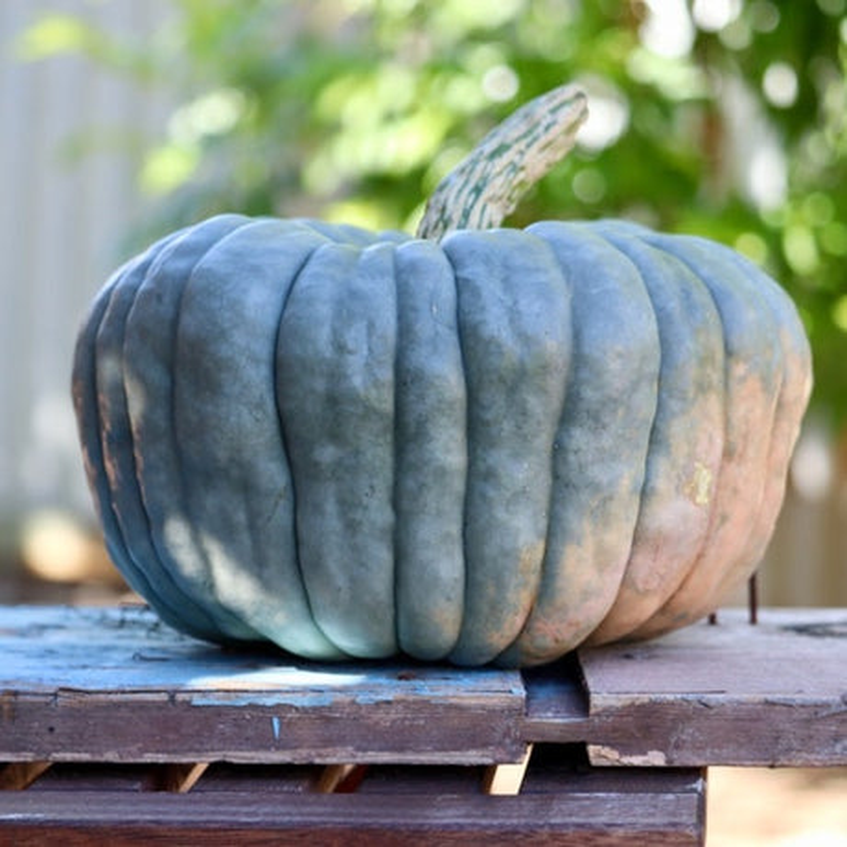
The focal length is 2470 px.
- the pumpkin stem near (505,164) vs the pumpkin near (439,424) bigger: pumpkin
- the pumpkin stem near (505,164) grip opening (centimetres): 3.3
- distance from the pumpkin stem near (505,164) to the pumpkin near (439,424) (centimetres): 19.8
